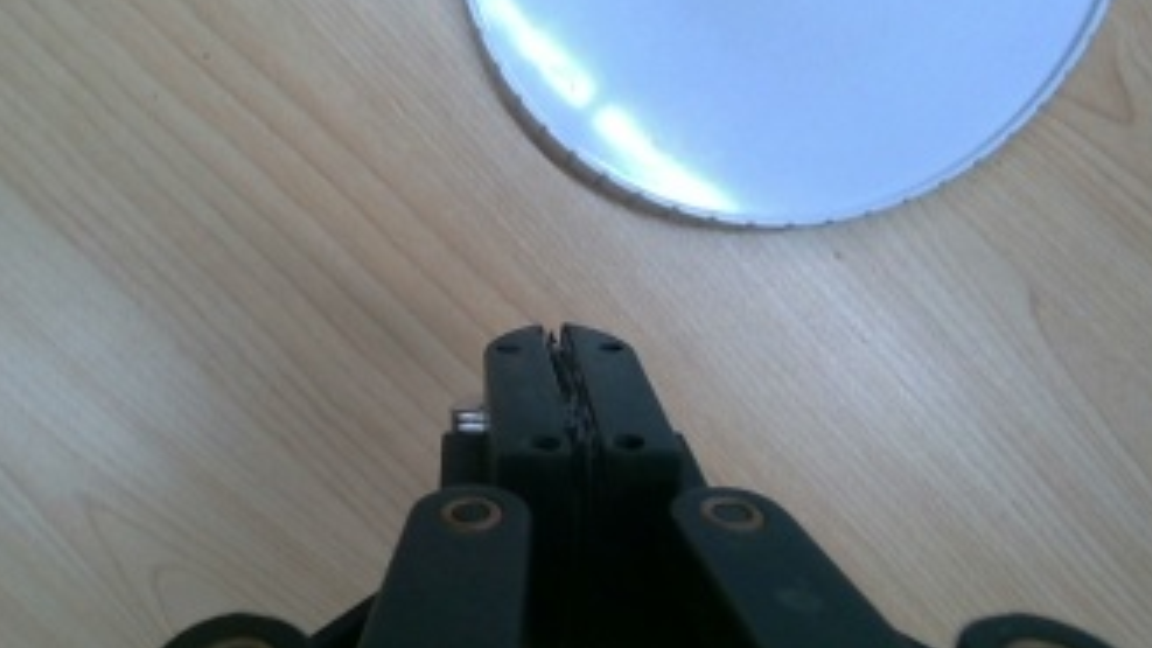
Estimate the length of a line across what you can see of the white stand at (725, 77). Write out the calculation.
Real span ≈ 14.3 cm
Opposite edges: (498, 77), (1066, 77)
Apparent span = 1066 − 498 = 568 px
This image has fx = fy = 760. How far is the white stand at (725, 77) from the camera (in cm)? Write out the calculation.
Distance = focal length × real span / apparent span = 760 × 14.3 / 568 = 19.1 cm
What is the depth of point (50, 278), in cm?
22.2
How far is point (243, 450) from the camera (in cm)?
22.4
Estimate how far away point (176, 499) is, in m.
0.226
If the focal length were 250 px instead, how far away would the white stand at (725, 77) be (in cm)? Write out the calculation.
Distance = focal length × real span / apparent span = 250 × 14.3 / 568 = 6.3 cm
